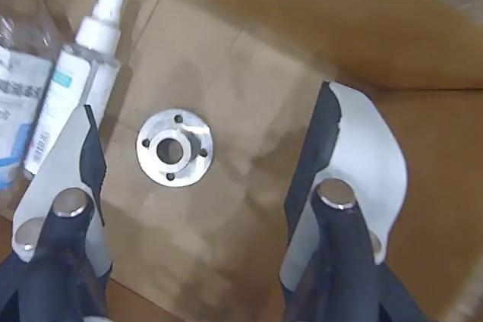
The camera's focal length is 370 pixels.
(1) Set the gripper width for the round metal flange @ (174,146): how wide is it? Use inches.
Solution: 2.2
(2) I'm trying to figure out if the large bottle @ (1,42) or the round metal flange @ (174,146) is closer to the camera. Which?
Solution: large bottle
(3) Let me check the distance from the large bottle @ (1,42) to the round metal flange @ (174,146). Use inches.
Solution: 5.1
